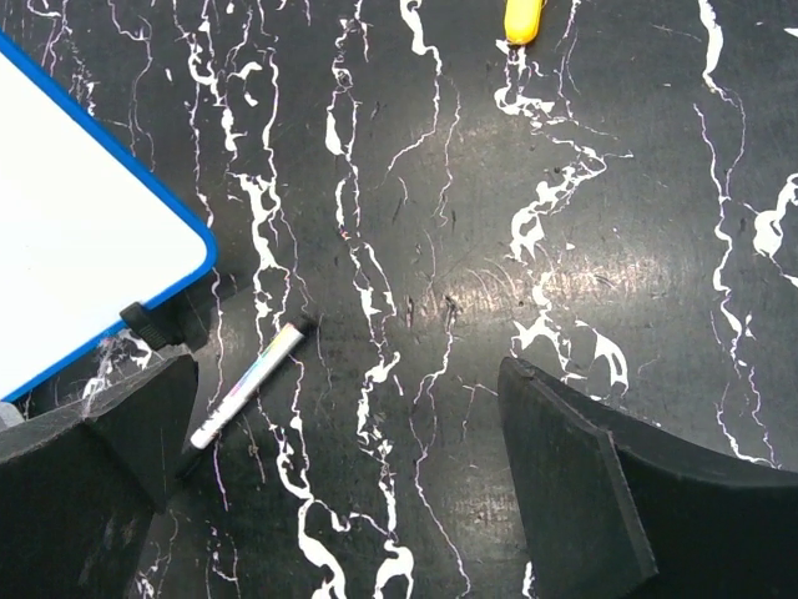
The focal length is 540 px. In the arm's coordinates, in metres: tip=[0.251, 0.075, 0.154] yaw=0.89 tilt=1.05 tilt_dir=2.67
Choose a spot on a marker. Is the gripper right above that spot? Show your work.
Marker: at (294, 331)
Spot straight below the gripper: (446, 375)
Gap right in the image ≈ -0.086 m
Gap up in the image ≈ 0.025 m
Image right, in the arm's axes = (cos(yaw), sin(yaw)) = (cos(0.89), sin(0.89)) = (0.629, 0.777)
Image up, in the arm's axes = (-sin(yaw), cos(yaw)) = (-0.777, 0.629)
Move = gap right · image right + gap up · image up = -0.086 · (0.629, 0.777) + 0.025 · (-0.777, 0.629) = (-0.074, -0.051) m
Target = tip + move = (0.251, 0.075) + (-0.074, -0.051) = (0.177, 0.024) m
Length of the move = √((-0.074)² + (-0.051)²) = 0.090 m
Lined up (within 0.02 m)? 0.090 ≥ 0.02, so no
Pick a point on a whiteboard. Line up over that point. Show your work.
Whiteboard: at (15, 231)
Spot straight below the gripper: (446, 375)
Gap right in the image ≈ -0.201 m
Gap up in the image ≈ 0.073 m
Image right, in the arm's axes = (cos(yaw), sin(yaw)) = (cos(0.89), sin(0.89)) = (0.629, 0.777)
Image up, in the arm's axes = (-sin(yaw), cos(yaw)) = (-0.777, 0.629)
Move = gap right · image right + gap up · image up = -0.201 · (0.629, 0.777) + 0.073 · (-0.777, 0.629) = (-0.183, -0.110) m
Target = tip + move = (0.251, 0.075) + (-0.183, -0.110) = (0.068, -0.035) m
Length of the move = √((-0.183)² + (-0.110)²) = 0.214 m
Lined up before moving (within 0.02 m)? 0.214 ≥ 0.02, so no
